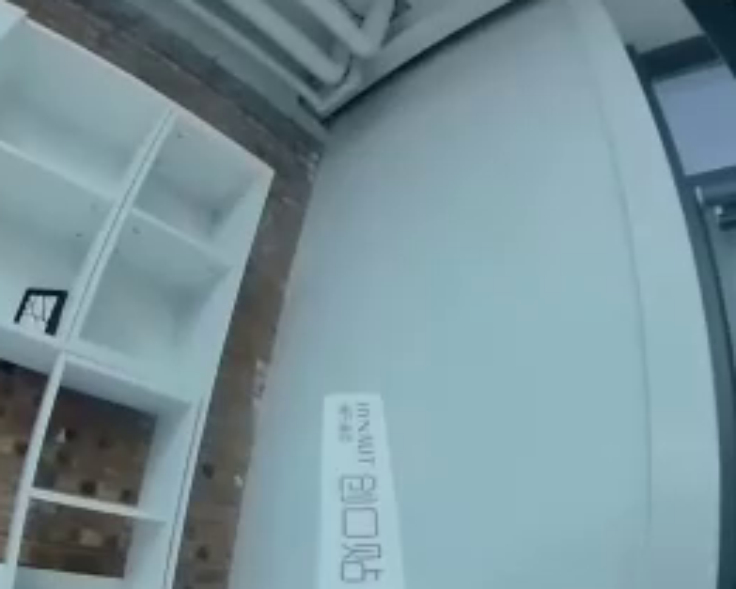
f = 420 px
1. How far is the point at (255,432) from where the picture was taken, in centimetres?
Approximately 121.7 centimetres.
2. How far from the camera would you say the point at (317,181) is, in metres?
1.750 metres or so.
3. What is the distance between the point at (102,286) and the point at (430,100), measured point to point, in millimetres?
Roughly 1173 millimetres.
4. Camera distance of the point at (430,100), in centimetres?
That's 150.5 centimetres.
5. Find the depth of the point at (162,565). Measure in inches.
About 24.8 inches from the camera.
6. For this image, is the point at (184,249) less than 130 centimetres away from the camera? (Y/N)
Y
